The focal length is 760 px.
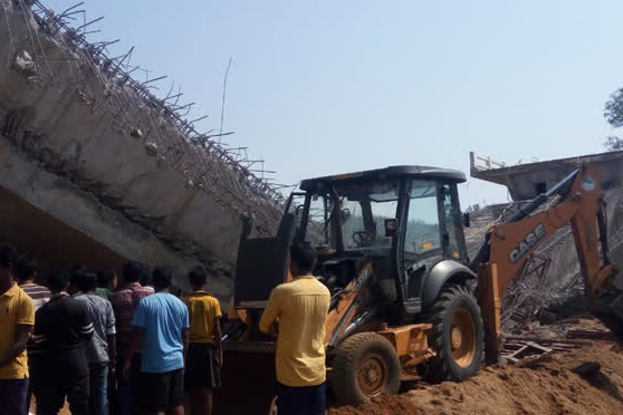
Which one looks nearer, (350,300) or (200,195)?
(350,300)

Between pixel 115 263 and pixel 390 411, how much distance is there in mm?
4800

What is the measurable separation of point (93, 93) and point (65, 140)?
62cm

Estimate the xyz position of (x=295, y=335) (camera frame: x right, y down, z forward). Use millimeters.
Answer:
(-98, 772, 4572)

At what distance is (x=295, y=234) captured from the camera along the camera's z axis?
26.3ft

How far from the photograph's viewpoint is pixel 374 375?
6870 millimetres

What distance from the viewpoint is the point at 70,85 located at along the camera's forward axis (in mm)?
8546

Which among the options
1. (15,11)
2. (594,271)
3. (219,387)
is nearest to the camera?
(219,387)

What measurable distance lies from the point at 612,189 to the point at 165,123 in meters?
11.2

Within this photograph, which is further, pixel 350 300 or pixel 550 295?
pixel 550 295

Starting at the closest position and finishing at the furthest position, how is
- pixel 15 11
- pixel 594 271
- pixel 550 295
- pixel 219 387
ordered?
1. pixel 219 387
2. pixel 15 11
3. pixel 594 271
4. pixel 550 295

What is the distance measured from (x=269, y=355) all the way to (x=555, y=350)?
18.6ft

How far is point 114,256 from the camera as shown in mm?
9589

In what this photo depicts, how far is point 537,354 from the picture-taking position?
35.4 ft

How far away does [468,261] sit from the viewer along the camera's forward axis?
8.65m

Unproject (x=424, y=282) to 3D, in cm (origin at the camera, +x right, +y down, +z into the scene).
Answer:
(114, 76, 766)

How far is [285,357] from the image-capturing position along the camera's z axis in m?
4.56

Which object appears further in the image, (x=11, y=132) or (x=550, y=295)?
(x=550, y=295)

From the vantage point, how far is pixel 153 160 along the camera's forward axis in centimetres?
942

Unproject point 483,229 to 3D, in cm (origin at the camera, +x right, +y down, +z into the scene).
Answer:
(390, 50, 1729)

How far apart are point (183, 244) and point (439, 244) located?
3.73m

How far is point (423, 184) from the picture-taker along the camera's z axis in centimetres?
795

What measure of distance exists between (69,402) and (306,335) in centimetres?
215
